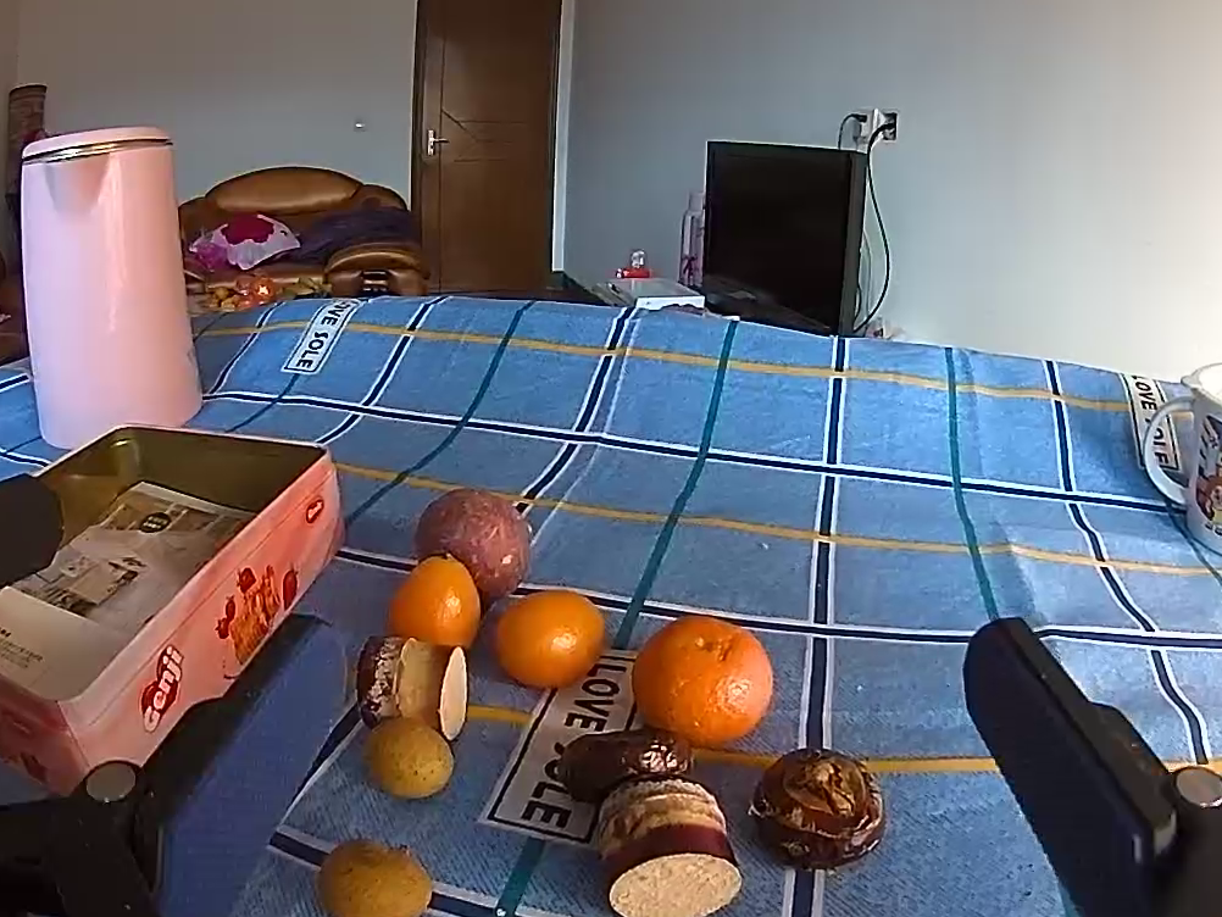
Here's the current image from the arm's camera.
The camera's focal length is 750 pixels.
(1) What's the depth of the tall pink kettle in this frame? Report lengths in mm. Format: JSON
Solution: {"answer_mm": 372}
(2) Is the breadth of the small orange at [545, 635] smaller than 80 millimeters? Format: JSON
Solution: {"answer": true}
(3) Depth to the larger orange at [701, 681], please. Report lengths in mm. Format: JSON
Solution: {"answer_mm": 223}
